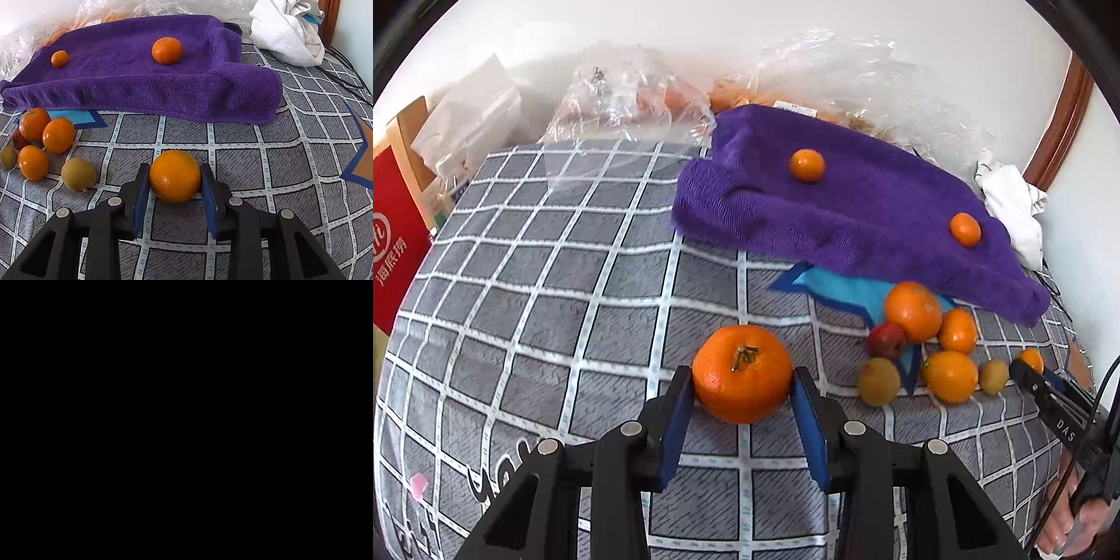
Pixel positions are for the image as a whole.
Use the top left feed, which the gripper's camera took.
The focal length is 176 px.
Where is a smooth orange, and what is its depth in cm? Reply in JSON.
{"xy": [174, 175], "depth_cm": 9.8}
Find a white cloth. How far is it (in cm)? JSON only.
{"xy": [288, 26], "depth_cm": 17.7}
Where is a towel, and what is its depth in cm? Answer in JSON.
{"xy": [142, 78], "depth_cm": 14.6}
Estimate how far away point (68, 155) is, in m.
0.143
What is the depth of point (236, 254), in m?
0.045
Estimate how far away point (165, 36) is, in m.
0.281
